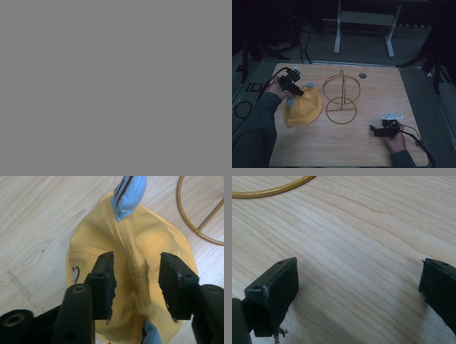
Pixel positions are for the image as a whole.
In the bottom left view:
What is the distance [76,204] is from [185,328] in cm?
26.0

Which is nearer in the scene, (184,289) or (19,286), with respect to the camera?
(184,289)

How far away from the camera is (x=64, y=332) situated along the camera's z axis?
5.0 cm

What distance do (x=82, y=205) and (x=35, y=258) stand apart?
0.115 meters

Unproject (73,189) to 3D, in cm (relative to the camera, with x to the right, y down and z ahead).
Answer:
(-6.2, -11.6, 25.5)

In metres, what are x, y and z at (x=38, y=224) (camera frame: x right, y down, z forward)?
(-0.119, -0.058, 0.256)

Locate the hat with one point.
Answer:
(139, 246)

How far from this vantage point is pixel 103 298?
79 millimetres

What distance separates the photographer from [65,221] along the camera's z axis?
0.826 ft

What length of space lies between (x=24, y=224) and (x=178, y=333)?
11.67 inches

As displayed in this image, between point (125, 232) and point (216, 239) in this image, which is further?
point (216, 239)

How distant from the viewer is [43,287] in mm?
246

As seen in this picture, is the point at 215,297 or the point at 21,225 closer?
the point at 215,297

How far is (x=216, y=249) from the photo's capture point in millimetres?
224

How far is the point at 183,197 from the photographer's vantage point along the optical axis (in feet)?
0.774

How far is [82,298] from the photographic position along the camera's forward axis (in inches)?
2.63

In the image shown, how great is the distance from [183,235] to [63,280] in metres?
0.198

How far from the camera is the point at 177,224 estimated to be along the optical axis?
233mm
